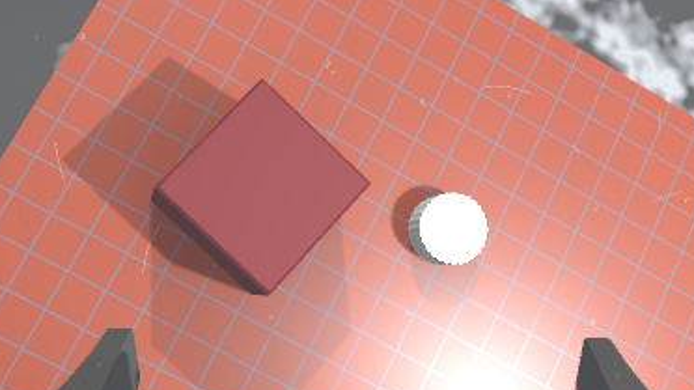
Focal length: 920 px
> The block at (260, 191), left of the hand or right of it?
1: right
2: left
2
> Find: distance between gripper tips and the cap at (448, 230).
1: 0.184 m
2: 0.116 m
1
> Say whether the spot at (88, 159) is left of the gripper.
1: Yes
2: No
1
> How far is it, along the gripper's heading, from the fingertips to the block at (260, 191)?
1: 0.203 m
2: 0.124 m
2
